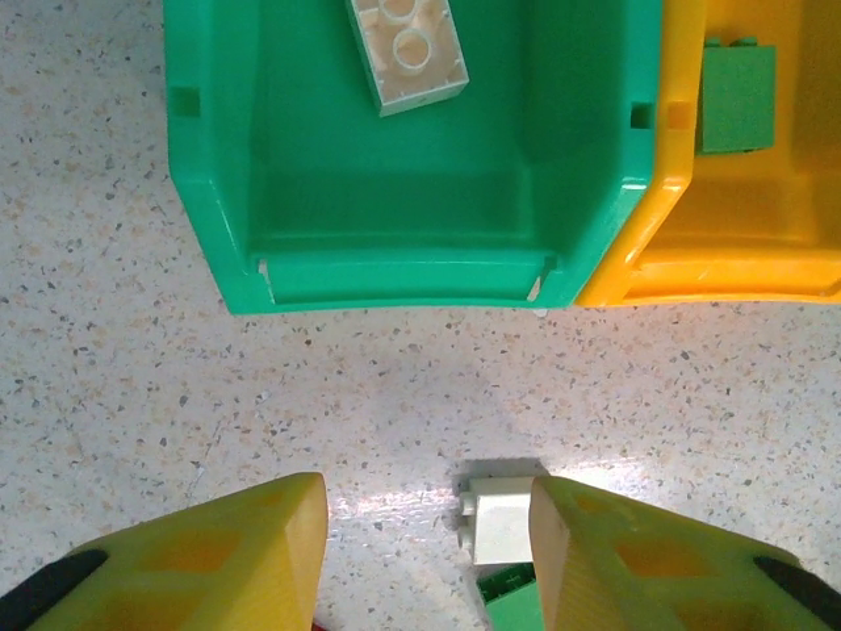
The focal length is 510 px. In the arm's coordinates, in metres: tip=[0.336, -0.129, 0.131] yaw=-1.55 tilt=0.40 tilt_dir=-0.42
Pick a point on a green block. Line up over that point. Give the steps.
Green block: at (740, 71)
Going straight down, the gripper lands at: (377, 366)
Error right in the image ≈ 0.138 m
Error up in the image ≈ 0.116 m
Image right, in the arm's axes = (cos(yaw), sin(yaw)) = (cos(-1.55), sin(-1.55)) = (0.021, -1.000)
Image up, in the arm's axes = (-sin(yaw), cos(yaw)) = (1.000, 0.021)
Move = error right × image right + error up × image up = 0.138 × (0.021, -1.000) + 0.116 × (1.000, 0.021) = (0.119, -0.136) m
New position = tip + move = (0.336, -0.129) + (0.119, -0.136) = (0.455, -0.265) m
Distance to move = √(0.119² + (-0.136)²) = 0.181 m
Lined up before the move (within 0.02 m)? 0.181 ≥ 0.02, so no
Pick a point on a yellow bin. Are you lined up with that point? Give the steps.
Yellow bin: at (752, 230)
Going straight down, the gripper lands at: (377, 366)
Error right in the image ≈ 0.160 m
Error up in the image ≈ 0.056 m
Image right, in the arm's axes = (cos(yaw), sin(yaw)) = (cos(-1.55), sin(-1.55)) = (0.021, -1.000)
Image up, in the arm's axes = (-sin(yaw), cos(yaw)) = (1.000, 0.021)
Move = error right × image right + error up × image up = 0.160 × (0.021, -1.000) + 0.056 × (1.000, 0.021) = (0.059, -0.159) m
New position = tip + move = (0.336, -0.129) + (0.059, -0.159) = (0.395, -0.288) m
Distance to move = √(0.059² + (-0.159)²) = 0.170 m
Lined up (within 0.02 m)? 0.170 ≥ 0.02, so no
